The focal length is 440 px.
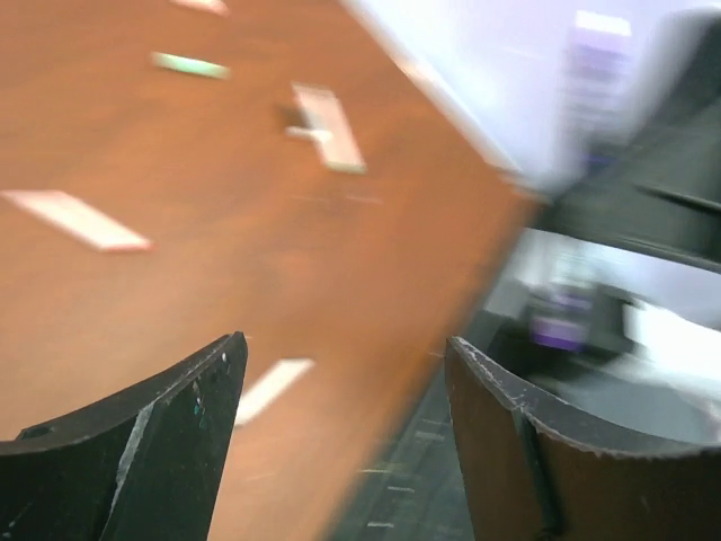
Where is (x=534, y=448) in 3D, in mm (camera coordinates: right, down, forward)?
(28, 29, 73)

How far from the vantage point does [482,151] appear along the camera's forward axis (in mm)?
599

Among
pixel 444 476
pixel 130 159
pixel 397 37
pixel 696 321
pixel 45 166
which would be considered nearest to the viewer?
pixel 45 166

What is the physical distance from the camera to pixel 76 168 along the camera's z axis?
34.9 cm

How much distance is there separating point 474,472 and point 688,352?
0.382 m

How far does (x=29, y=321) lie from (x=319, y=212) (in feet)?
0.829

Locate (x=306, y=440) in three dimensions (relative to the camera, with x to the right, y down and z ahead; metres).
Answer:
(-0.051, 0.139, 0.366)

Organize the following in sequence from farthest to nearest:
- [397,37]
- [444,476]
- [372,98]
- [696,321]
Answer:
1. [696,321]
2. [397,37]
3. [372,98]
4. [444,476]

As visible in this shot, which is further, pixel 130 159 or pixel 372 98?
pixel 372 98

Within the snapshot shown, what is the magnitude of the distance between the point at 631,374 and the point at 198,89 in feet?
1.577

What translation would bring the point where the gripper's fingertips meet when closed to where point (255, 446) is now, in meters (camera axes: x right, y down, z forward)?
(-0.081, 0.112, 0.197)

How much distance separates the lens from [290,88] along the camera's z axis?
47.7 centimetres

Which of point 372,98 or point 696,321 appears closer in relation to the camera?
point 372,98

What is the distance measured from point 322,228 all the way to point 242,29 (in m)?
0.240

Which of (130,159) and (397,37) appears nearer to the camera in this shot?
(130,159)

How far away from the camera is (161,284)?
352 mm

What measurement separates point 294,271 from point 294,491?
0.187 metres

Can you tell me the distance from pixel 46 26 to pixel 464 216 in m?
0.453

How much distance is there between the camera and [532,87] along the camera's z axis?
601 millimetres

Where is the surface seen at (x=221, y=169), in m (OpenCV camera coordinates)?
(-0.136, -0.097, 0.408)

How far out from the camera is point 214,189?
1.308 ft

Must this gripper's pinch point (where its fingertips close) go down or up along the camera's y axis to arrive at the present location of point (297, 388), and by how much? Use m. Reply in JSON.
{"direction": "down", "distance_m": 0.073}

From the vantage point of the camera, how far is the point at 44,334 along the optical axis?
0.999 feet

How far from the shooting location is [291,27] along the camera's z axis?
0.507 metres

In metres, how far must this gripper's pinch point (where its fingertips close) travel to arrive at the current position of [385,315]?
0.295

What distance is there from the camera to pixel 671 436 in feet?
1.914

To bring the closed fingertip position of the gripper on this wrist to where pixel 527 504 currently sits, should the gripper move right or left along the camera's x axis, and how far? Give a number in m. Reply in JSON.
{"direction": "right", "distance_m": 0.033}
